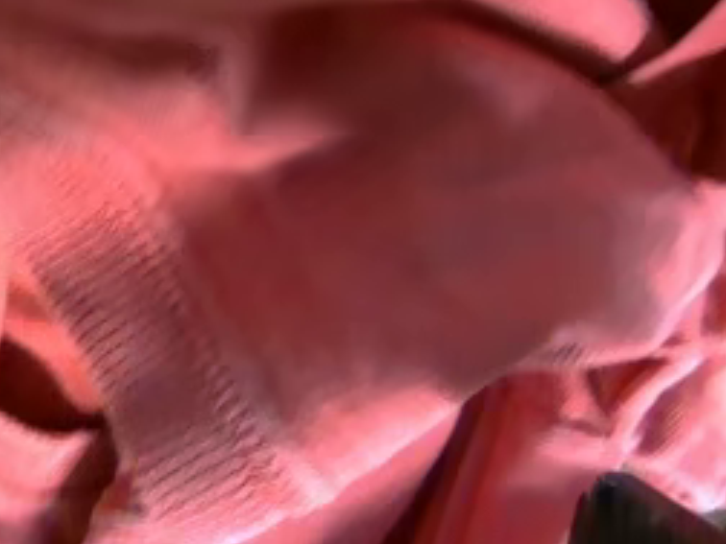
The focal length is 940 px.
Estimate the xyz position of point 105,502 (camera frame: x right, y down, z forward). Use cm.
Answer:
(-3.9, 3.4, 13.9)

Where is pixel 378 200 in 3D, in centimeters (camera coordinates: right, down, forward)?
(0.1, -0.8, 10.8)

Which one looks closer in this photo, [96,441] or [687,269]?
[687,269]

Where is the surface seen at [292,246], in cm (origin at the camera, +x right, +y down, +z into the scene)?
(-0.8, -0.3, 10.8)

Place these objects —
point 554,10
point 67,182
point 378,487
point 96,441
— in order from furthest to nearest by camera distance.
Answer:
point 378,487, point 96,441, point 554,10, point 67,182

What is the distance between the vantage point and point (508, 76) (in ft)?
0.366

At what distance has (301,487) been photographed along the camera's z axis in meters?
0.111

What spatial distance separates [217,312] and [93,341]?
0.015 meters

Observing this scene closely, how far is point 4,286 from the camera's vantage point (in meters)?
0.126

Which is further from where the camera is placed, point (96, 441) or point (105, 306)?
point (96, 441)

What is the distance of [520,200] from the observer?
0.111 metres

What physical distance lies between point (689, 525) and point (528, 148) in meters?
0.045

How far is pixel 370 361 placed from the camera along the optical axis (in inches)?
4.30

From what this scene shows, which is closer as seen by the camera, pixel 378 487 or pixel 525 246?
pixel 525 246

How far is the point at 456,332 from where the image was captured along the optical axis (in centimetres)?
11.1

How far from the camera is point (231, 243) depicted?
0.106 metres

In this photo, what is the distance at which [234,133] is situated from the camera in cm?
10.1

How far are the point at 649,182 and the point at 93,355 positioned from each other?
0.069m

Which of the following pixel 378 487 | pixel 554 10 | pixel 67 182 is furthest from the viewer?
pixel 378 487

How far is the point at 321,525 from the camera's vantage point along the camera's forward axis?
6.68 inches

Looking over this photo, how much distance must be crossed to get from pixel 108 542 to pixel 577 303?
2.99 inches

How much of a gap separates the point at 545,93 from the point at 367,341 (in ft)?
0.119

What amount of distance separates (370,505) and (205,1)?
0.361ft
